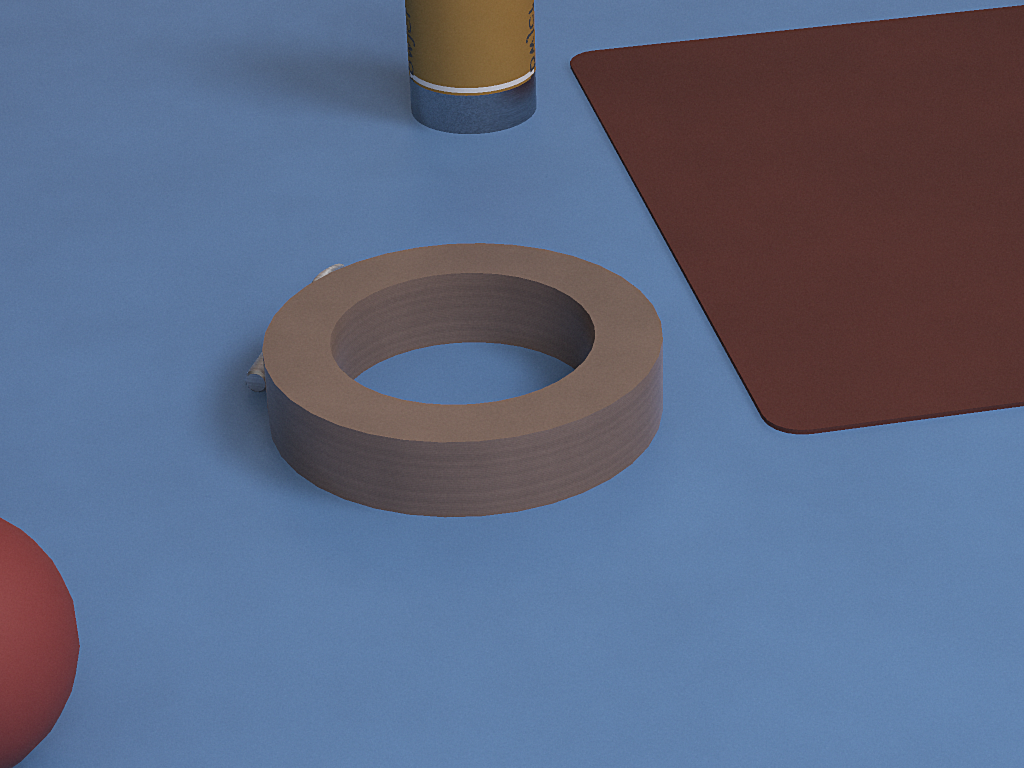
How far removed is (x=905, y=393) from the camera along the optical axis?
703 mm

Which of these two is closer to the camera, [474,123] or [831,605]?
[831,605]

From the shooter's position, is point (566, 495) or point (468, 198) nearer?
point (566, 495)

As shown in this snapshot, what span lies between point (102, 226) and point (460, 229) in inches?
4.75

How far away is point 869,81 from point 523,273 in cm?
22.5

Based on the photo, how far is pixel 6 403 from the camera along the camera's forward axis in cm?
71.7

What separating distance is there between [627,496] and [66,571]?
152 millimetres

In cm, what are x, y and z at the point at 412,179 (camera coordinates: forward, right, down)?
(83.8, -3.4, -7.1)

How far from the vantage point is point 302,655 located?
1.991ft

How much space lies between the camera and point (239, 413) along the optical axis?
0.71 m

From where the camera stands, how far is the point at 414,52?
86.5 cm

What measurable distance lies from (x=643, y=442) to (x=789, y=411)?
0.05 metres

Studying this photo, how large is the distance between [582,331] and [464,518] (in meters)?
0.08

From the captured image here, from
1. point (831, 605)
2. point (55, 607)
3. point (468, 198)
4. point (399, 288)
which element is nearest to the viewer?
point (55, 607)

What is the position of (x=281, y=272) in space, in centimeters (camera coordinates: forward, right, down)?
(78.2, -7.4, -3.6)

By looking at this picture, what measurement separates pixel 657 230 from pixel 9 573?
318 millimetres

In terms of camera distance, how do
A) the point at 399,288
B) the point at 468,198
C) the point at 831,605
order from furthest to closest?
1. the point at 468,198
2. the point at 399,288
3. the point at 831,605

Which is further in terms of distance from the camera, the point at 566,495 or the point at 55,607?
the point at 566,495

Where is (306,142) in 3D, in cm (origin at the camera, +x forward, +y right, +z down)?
(86.6, -7.3, -8.6)

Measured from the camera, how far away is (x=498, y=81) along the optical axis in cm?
86.0

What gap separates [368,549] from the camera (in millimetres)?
646

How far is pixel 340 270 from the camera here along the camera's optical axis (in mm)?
731

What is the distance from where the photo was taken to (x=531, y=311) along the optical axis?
0.73 metres
